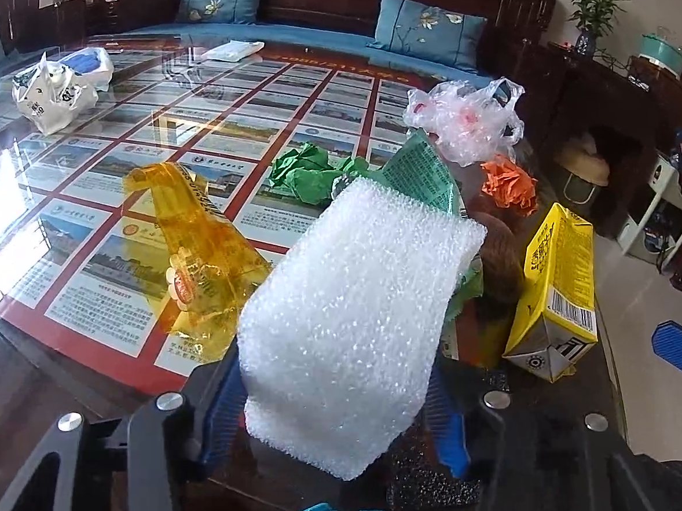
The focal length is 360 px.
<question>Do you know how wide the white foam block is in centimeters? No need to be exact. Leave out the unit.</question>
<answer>5</answer>
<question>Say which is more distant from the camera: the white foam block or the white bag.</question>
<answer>white bag</answer>
